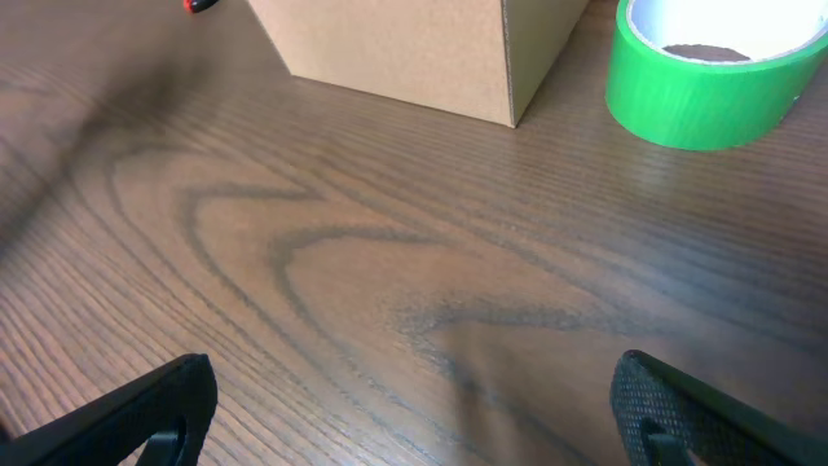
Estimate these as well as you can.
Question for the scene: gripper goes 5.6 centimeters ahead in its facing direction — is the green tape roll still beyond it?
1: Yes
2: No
1
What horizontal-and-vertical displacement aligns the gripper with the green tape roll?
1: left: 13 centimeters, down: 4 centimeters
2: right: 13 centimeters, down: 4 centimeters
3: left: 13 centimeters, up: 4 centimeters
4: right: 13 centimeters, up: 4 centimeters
4
